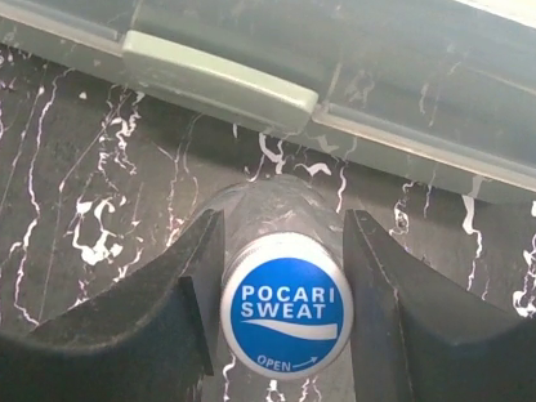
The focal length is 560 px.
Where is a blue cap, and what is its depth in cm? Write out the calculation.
Position in the image: (286, 299)
Opposite edges: (286, 232), (286, 379)
Apparent span = 379 - 232 = 147 px
Actual span ≈ 3.1 cm
Depth = focal length × actual span / apparent span = 560 × 3.1 / 147 = 11.8 cm
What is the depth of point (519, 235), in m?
0.388
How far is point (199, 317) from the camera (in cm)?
10.2
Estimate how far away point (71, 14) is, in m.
0.257
